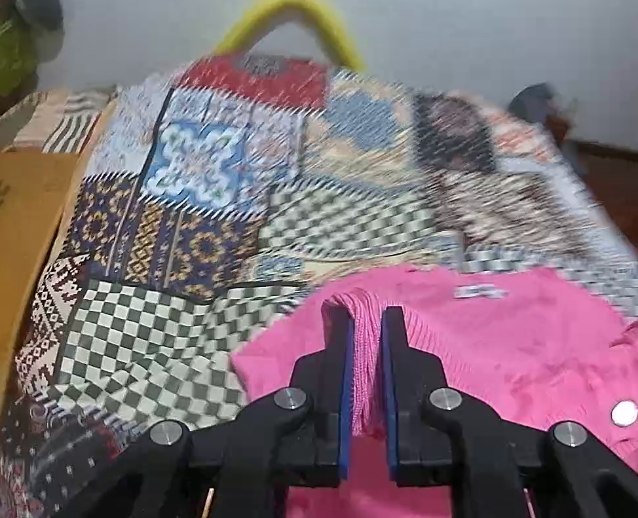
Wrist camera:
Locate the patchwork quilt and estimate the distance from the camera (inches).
(211,203), 20 in
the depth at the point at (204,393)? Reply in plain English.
I'd estimate 13 in.
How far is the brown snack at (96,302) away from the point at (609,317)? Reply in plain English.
I don't see any brown snack in this image.
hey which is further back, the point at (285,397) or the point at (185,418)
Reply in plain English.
Looks like the point at (185,418).
